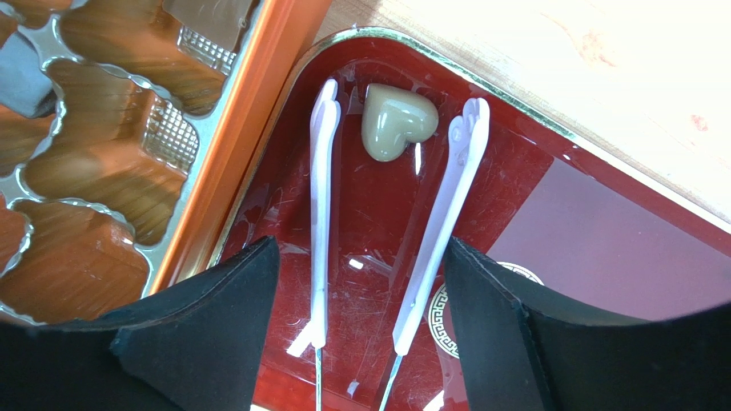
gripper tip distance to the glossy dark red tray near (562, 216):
8.5 centimeters
